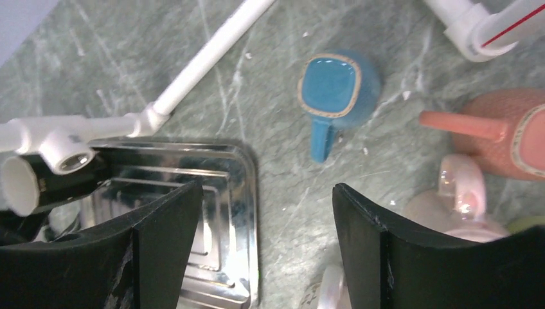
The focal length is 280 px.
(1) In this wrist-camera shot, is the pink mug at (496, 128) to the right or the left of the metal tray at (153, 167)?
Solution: right
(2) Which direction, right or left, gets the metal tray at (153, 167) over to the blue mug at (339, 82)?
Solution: right
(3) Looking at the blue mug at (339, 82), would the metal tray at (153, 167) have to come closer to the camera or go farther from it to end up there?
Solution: closer
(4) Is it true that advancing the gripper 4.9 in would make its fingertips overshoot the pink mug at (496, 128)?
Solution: Yes
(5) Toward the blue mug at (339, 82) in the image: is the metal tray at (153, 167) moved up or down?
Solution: up
